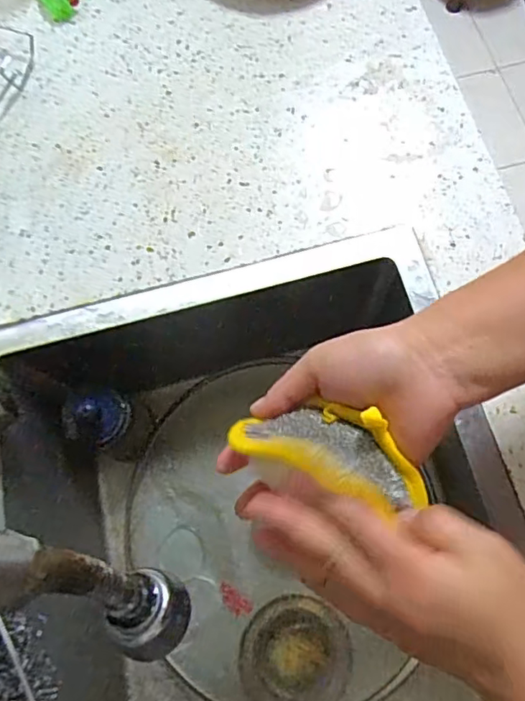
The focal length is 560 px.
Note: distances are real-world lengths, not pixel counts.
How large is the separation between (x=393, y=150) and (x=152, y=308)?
0.873 ft

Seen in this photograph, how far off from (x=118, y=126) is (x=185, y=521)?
0.409 m

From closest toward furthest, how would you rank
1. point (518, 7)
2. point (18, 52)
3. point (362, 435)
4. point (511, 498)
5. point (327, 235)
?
point (362, 435) → point (511, 498) → point (327, 235) → point (18, 52) → point (518, 7)

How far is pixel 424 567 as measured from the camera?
278 millimetres

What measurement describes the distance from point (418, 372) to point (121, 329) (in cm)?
28.2

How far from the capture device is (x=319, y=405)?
328mm

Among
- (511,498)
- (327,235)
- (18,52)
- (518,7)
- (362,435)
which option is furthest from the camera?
(518,7)

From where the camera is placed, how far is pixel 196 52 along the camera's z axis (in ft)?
1.819

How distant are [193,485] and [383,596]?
0.369m

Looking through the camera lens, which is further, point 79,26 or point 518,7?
point 518,7

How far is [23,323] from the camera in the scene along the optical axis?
0.485 meters

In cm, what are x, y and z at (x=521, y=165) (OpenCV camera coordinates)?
(64.6, -46.0, 132.8)

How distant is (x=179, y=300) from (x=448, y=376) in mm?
263

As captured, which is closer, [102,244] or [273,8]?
[102,244]

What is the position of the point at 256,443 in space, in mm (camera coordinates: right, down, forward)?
(-3, 49, 307)

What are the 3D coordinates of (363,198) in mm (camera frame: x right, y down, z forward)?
(92, -139, 497)

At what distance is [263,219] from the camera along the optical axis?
500mm

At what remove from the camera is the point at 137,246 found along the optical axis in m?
0.500

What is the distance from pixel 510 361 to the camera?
28.5cm

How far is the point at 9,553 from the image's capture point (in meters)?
0.182

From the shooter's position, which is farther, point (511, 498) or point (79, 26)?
point (79, 26)

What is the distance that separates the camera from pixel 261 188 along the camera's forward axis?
1.664 feet

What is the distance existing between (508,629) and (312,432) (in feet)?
0.428
